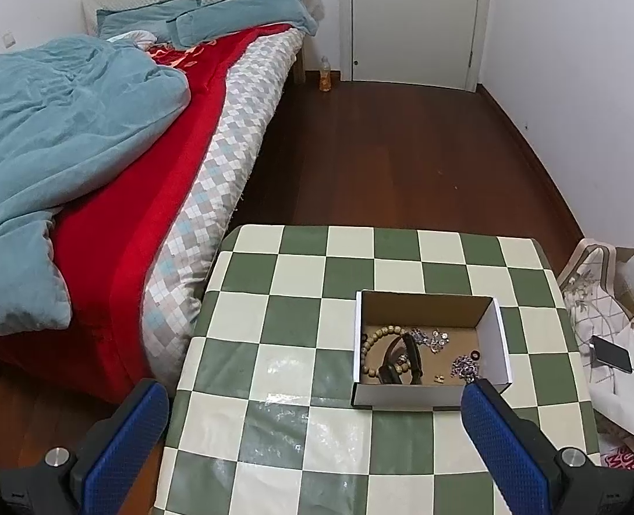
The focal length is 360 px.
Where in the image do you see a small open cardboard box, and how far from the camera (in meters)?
(427, 397), 0.370 meters

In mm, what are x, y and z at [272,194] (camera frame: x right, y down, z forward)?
(-174, -251, 1388)

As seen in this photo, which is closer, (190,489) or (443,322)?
(190,489)

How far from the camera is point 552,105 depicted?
1250mm

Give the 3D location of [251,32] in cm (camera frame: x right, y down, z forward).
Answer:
(-30.6, -108.0, 144.6)

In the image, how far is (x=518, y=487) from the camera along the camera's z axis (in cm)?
6.5

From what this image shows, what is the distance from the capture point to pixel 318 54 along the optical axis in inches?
81.60

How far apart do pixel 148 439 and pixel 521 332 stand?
51.4 cm

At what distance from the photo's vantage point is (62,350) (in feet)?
1.739

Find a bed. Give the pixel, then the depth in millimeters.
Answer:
(170,185), 640 millimeters

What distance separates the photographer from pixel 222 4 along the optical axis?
160.5 cm

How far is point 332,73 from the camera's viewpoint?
216.9cm

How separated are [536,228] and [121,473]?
1521 millimetres

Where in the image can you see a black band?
(403, 359)

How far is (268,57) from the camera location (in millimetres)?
1226

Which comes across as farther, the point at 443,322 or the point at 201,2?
the point at 201,2

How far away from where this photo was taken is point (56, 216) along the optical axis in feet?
1.862

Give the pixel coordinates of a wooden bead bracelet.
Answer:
(377, 342)

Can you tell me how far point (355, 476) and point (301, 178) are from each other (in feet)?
4.107

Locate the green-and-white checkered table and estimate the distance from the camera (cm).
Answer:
(310, 464), 35.5 cm

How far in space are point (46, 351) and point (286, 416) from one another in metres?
0.526

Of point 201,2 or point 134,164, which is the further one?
point 201,2
